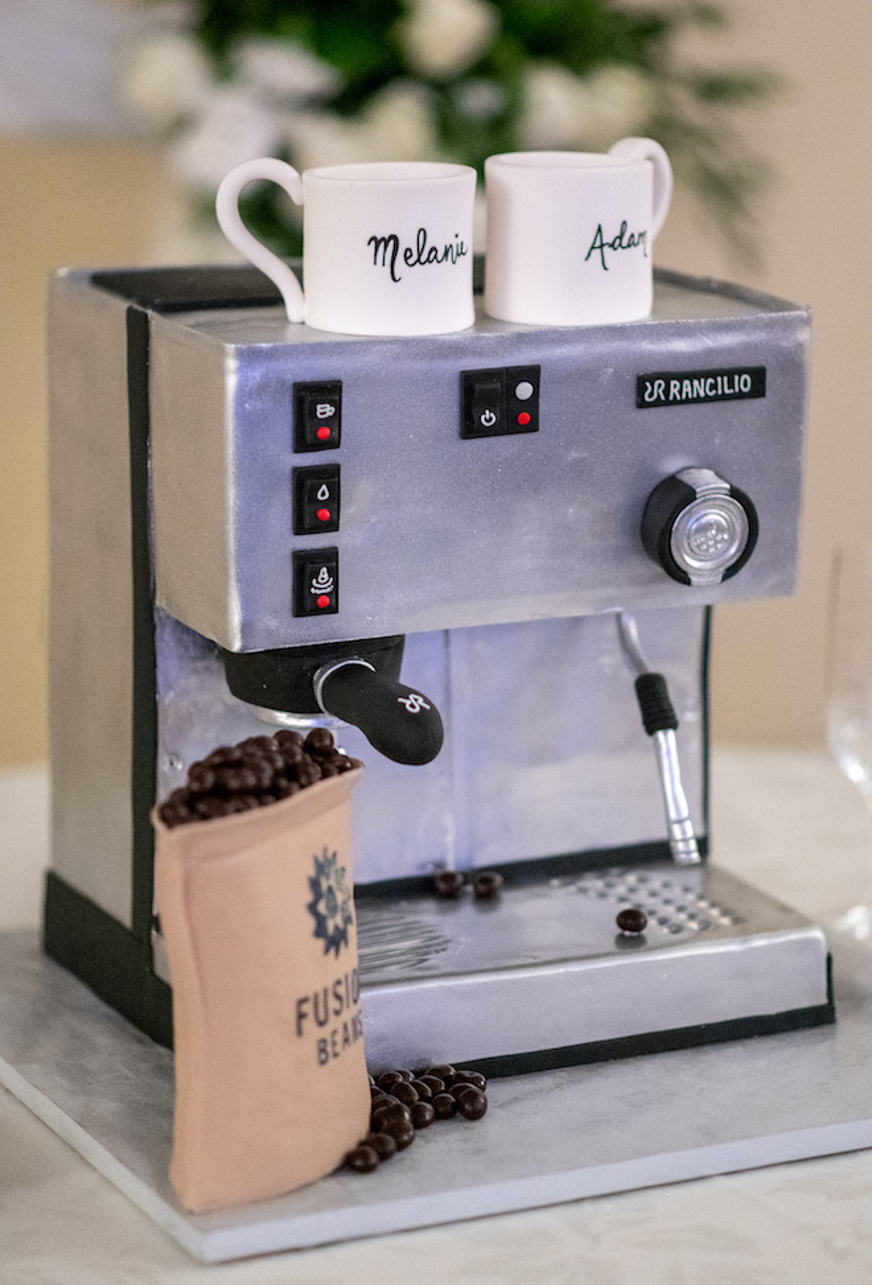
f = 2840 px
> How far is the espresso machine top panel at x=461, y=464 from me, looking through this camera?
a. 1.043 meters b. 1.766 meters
a
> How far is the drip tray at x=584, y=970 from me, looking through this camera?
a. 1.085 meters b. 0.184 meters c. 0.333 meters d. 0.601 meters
a
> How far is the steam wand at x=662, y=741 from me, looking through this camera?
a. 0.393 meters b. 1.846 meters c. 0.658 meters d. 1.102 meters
d
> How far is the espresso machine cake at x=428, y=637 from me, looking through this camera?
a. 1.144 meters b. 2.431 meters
a
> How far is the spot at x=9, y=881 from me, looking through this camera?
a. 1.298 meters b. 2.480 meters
a
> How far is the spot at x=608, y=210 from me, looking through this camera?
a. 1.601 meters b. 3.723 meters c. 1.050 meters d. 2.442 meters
c
